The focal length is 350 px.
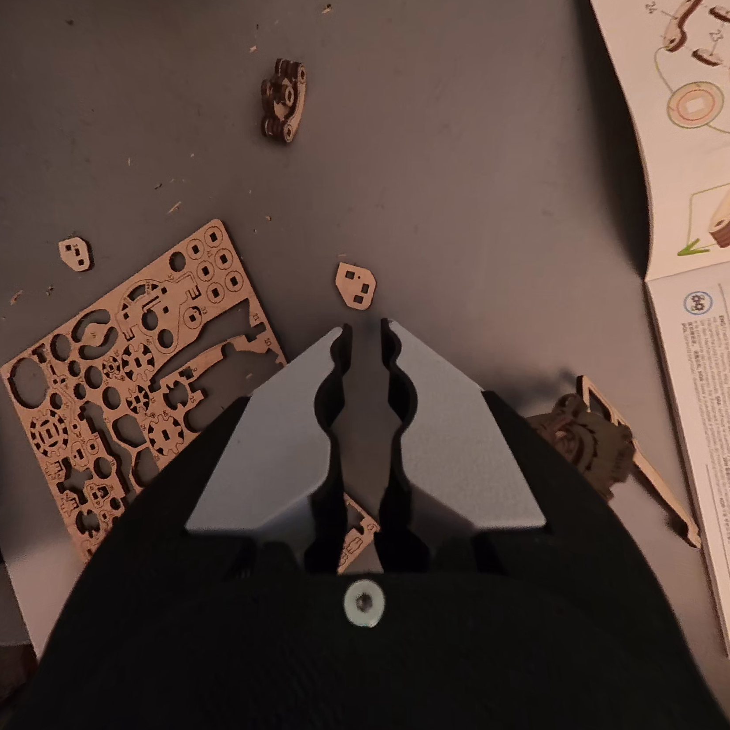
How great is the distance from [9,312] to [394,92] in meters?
0.255

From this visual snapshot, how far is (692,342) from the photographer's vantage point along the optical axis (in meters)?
0.132

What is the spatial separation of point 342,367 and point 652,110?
0.448 feet

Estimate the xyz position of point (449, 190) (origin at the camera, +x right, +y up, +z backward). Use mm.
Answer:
(36, 75, -149)

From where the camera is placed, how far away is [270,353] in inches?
7.00

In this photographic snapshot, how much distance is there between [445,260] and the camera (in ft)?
0.501

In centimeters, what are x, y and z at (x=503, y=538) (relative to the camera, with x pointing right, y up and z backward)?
(2.4, -3.0, -6.3)

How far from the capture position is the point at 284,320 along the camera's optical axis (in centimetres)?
17.5

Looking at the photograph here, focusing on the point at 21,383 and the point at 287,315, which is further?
the point at 21,383

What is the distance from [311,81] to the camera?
0.518 feet

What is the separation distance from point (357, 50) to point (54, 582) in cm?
35.0

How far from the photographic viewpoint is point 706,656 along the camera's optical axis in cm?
14.4

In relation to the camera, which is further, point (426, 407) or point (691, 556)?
point (691, 556)

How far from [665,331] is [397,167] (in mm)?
126

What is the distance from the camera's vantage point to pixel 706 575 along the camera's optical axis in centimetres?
14.1

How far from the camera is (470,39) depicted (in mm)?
140

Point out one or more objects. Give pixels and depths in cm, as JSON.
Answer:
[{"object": "parts sheet", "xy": [131, 382], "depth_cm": 19.7}, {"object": "booklet", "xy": [725, 345], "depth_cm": 12.9}, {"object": "stacked assembly", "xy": [283, 100], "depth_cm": 14.7}]

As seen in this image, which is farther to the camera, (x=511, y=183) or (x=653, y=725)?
(x=511, y=183)
